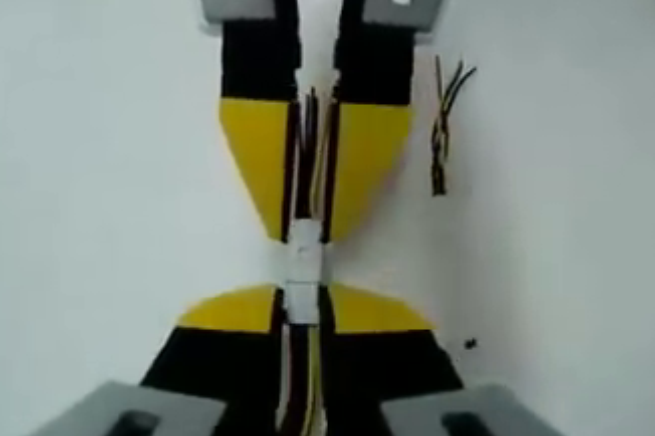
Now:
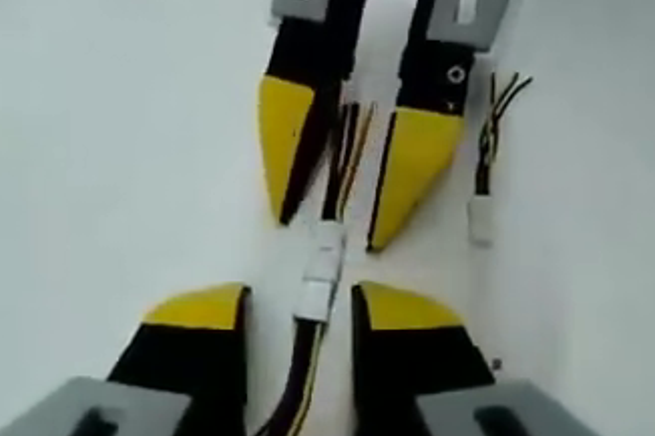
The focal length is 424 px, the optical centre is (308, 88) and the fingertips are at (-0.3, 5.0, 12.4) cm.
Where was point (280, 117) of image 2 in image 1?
[253, 139]
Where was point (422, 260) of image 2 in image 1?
[391, 252]
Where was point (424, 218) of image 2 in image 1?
[389, 214]
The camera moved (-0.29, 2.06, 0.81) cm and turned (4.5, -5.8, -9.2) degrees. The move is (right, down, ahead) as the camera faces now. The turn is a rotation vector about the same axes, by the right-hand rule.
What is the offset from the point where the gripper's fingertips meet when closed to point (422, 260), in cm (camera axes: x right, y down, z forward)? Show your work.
In image 1: (391, 252)
Lens distortion: large, but it has little effect on this depth
Corrected for the turn = (391, 252) rotated by (-4.5, 5.8, 9.2) degrees = (408, 311)
Disparity in y = 311 - 260 = 51 px
Pixels from centre = 311 - 88 = 223 px
Depth = (focal length * move down - pixels from centre * move ahead) / disparity = (424 * 2.06 - 223 * 0.81) / 51 = (873.44 - 180.63) / 51 = 692.81 / 51 = 13.6 cm
Right of the camera ~ 4.0 cm
Down from the camera ~ 6.0 cm
Offset = (right, down, depth) - fingertips = (4.0, 6.0, 13.6) - (-0.3, 5.0, 12.4) = (4.3, 1.0, 1.2) cm
Between the fingers? maybe
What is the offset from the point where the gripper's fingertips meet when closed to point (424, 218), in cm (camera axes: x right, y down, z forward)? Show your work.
In image 1: (389, 214)
Lens distortion: small
Corrected for the turn = (389, 214) rotated by (-4.5, 5.8, 9.2) degrees = (412, 270)
Disparity in y = 270 - 218 = 52 px
Pixels from centre = 270 - 88 = 182 px
Depth = (focal length * move down - pixels from centre * move ahead) / disparity = (424 * 2.06 - 182 * 0.81) / 52 = (873.44 - 147.42) / 52 = 726.02 / 52 = 14.0 cm
Right of the camera ~ 4.1 cm
Down from the camera ~ 4.5 cm
Offset = (right, down, depth) - fingertips = (4.1, 4.5, 14.0) - (-0.3, 5.0, 12.4) = (4.4, -0.5, 1.6) cm
Between the fingers? no
